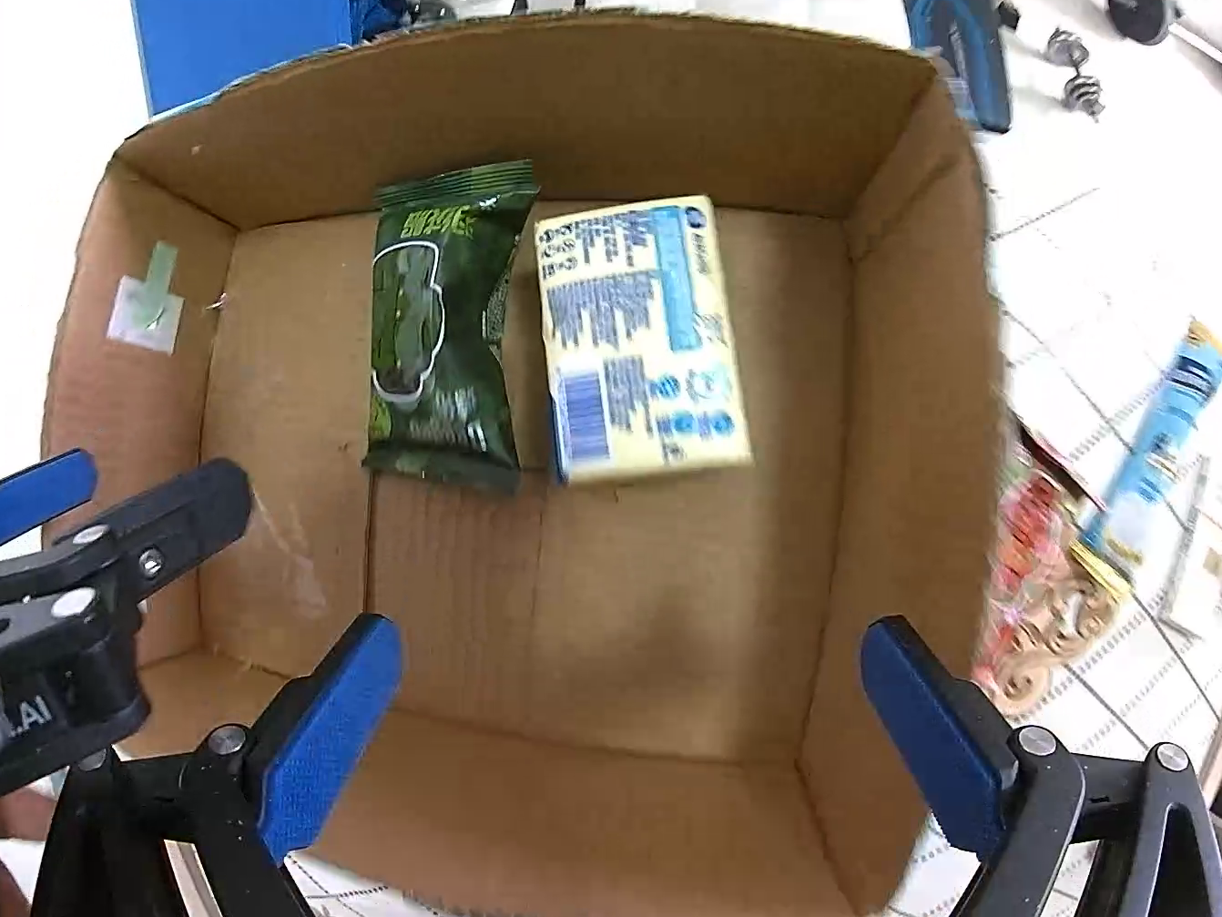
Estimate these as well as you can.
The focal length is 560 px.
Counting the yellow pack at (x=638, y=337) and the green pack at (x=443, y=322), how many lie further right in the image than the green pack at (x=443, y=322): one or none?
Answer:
One
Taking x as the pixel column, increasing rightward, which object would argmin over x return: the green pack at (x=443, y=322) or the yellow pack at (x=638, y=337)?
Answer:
The green pack
